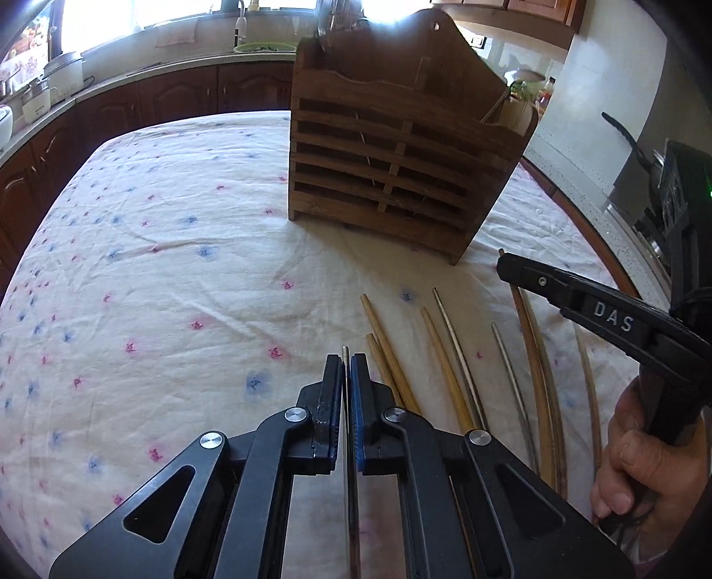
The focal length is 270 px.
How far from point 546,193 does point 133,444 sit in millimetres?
661

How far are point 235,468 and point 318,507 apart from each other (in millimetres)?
64

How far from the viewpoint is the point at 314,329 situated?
0.498 ft

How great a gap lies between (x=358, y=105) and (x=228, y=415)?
0.18 m

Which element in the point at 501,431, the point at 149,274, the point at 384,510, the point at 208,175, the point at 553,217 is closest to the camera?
the point at 384,510

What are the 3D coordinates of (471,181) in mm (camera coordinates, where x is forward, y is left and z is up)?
(153, -83, 71)

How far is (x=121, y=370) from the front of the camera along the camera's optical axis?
111 mm

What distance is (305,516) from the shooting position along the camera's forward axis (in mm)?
91

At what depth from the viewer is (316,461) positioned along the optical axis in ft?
0.20

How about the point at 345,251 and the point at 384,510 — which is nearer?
the point at 384,510

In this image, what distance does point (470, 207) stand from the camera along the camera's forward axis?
16.7cm

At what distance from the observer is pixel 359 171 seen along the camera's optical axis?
6.52 inches

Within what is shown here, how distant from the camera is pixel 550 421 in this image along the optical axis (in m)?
0.13

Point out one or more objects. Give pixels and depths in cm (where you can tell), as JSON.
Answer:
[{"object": "thin metal chopstick", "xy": [345, 356]}, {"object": "wooden slatted utensil holder", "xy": [391, 147], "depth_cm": 14.9}, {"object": "pan", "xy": [658, 169]}]

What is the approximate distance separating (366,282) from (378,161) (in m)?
0.08

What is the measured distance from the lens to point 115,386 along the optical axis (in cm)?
10.5

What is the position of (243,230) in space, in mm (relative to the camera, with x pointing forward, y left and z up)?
(189, 73, 46)

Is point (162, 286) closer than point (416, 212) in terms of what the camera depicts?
Yes
